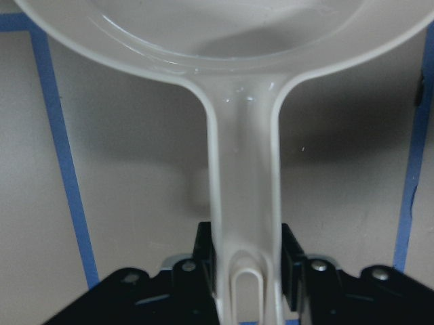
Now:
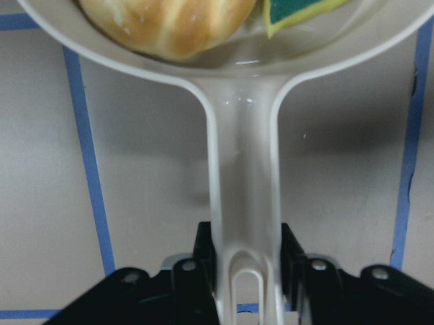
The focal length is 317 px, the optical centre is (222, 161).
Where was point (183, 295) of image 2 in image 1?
on the gripper
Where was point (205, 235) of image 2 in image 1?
on the gripper
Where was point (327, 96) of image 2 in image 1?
[328, 106]
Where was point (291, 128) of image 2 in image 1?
[289, 140]
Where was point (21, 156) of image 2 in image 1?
out of view
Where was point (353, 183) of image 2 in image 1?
[354, 198]
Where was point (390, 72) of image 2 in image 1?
[396, 80]
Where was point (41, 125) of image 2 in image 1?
[13, 136]
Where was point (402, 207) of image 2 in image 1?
[404, 222]
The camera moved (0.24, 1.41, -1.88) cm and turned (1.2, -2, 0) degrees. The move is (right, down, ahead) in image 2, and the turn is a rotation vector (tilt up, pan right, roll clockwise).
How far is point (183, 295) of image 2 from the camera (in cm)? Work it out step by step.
Match in image 1: it moves with the camera, so can't triangulate
Estimated depth: about 8.4 cm
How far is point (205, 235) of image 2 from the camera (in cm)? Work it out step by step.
Match in image 1: it moves with the camera, so can't triangulate
Estimated depth: about 13.9 cm
